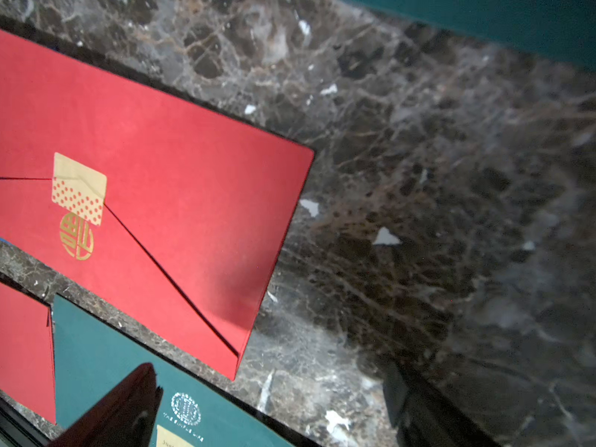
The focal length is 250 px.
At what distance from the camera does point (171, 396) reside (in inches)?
5.37

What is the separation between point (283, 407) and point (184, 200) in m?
0.10

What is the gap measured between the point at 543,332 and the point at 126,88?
6.86 inches

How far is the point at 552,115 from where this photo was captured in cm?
7.5

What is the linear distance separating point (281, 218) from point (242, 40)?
61mm

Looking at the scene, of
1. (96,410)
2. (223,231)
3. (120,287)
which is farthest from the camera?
(120,287)

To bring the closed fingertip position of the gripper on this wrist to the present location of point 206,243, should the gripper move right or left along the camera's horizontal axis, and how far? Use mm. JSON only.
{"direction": "left", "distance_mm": 31}

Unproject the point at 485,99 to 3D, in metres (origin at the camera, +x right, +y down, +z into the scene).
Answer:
(0.052, -0.032, 0.077)

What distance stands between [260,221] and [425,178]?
0.193ft

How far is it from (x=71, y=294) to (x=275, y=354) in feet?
0.46

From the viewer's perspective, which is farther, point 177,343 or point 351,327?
point 177,343

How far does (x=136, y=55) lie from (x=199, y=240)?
7.8 cm

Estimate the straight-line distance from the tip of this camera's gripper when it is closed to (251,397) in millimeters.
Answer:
43

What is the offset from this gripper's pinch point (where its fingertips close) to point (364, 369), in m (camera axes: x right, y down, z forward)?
(0.036, 0.002, 0.010)

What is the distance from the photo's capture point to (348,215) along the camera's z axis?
0.305 ft

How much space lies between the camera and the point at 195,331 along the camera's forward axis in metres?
0.12

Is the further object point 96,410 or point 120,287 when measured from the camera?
point 120,287

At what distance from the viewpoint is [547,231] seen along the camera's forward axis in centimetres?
8.0

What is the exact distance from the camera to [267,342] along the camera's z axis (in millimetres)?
113

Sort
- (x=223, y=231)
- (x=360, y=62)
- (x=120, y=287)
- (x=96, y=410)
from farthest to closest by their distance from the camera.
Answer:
1. (x=120, y=287)
2. (x=223, y=231)
3. (x=360, y=62)
4. (x=96, y=410)

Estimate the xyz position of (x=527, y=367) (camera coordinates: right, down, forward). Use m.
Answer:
(0.073, 0.043, 0.088)

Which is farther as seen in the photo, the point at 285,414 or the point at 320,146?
the point at 285,414

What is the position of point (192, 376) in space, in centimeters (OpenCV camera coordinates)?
(-5.8, 7.8, 12.9)

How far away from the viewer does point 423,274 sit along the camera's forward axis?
91 millimetres

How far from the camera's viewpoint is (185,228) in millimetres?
109

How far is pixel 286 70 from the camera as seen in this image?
0.09 meters

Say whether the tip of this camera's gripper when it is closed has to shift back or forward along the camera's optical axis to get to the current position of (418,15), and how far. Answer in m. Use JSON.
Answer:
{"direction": "back", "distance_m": 0.017}
